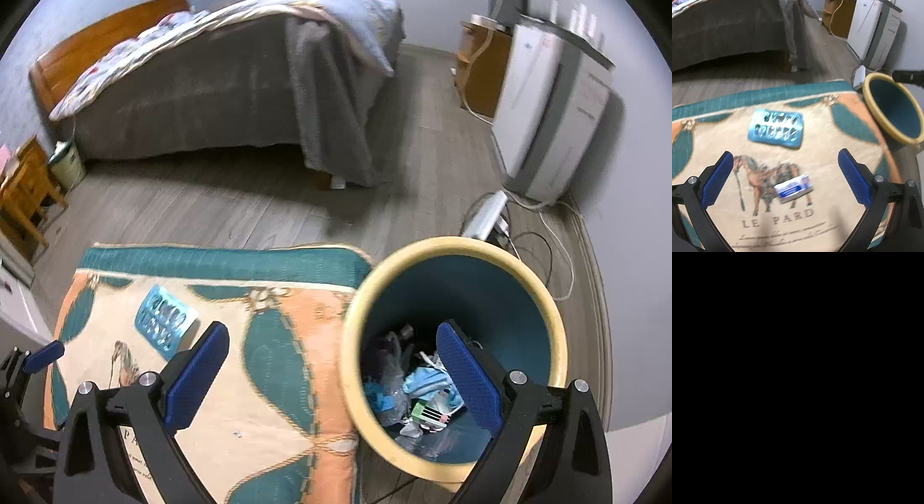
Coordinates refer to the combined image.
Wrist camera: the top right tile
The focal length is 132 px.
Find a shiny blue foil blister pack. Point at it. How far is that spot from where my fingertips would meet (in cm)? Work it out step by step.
Where the fingertips would meet: pixel (786, 149), depth ≈ 13.1 cm
Shiny blue foil blister pack: pixel (776, 129), depth ≈ 23.9 cm
Ahead = object depth - fingertip depth = 23.9 - 13.1 = 10.8 cm
Right of the fingertips ≈ -1.8 cm
Down from the fingertips ≈ -0.8 cm
Distance = √(ahead² + right² + down²) = √(10.8² + (-1.8)² + (-0.8)²) = 11.0 cm
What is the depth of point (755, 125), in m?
0.24
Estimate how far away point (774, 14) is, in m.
0.47
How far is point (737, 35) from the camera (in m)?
0.54
